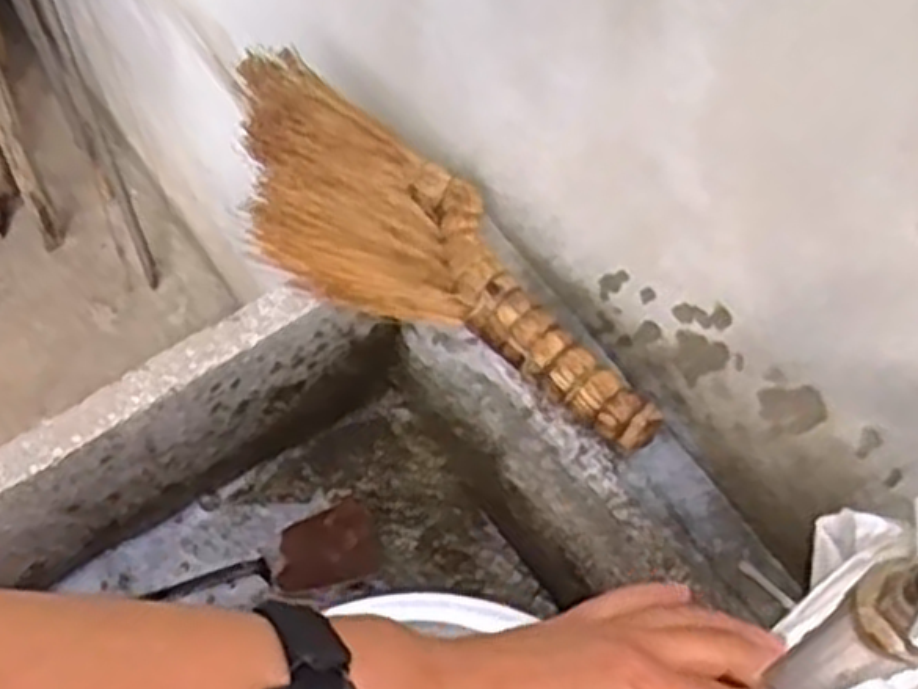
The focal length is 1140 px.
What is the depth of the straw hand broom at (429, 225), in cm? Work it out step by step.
Endpoints: (244, 131), (654, 437)
Actual size ~ 32.5 cm
Size in pixels = sqrt((654 - 244)**2 + (437 - 131)**2) = 512 px
Depth = focal length * actual size / size in pixels = 1140 * 32.5 / 512 = 72.4 cm
